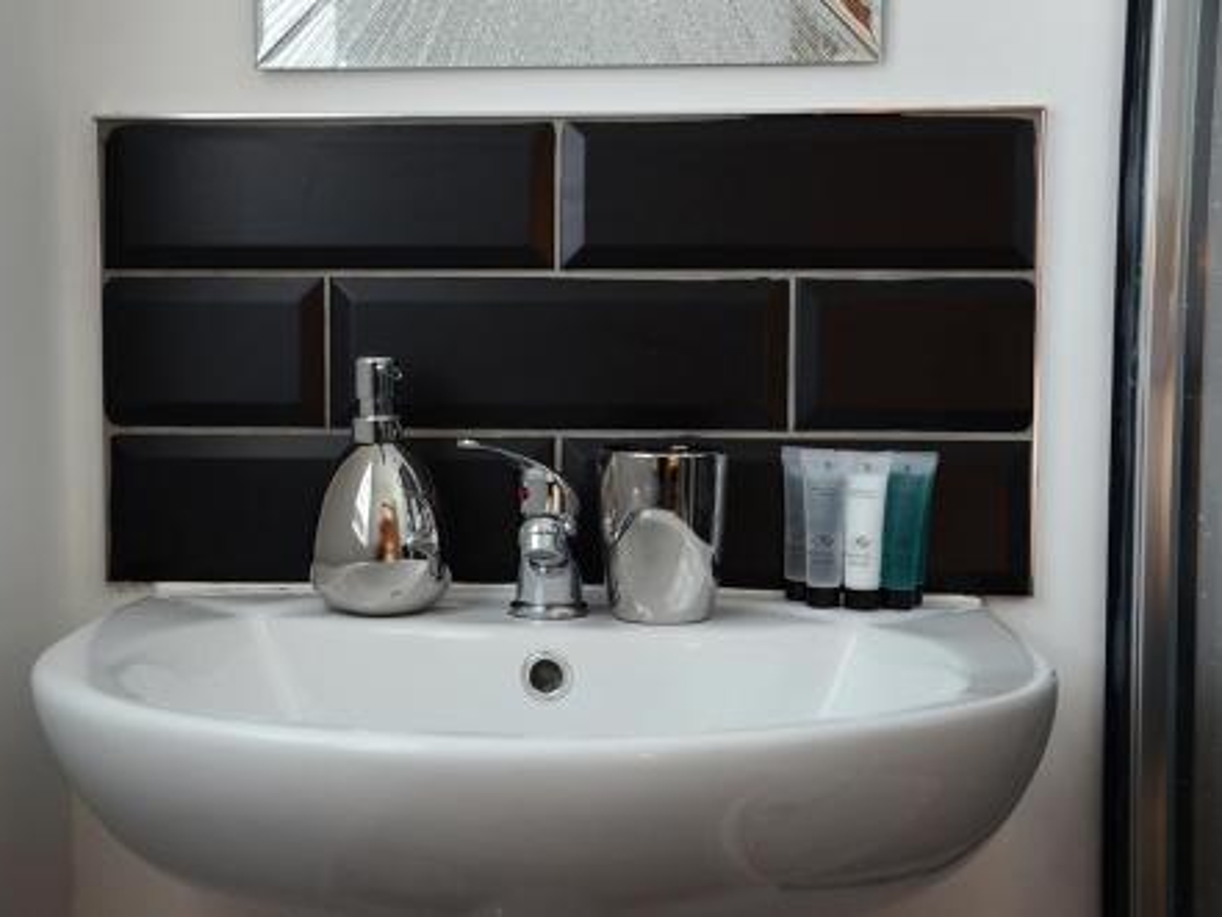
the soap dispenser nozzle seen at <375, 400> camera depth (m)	1.44
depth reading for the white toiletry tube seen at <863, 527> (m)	1.43
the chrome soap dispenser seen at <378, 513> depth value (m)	1.42
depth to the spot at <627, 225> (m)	1.49
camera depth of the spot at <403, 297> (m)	1.50
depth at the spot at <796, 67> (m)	1.48
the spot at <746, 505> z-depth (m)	1.49
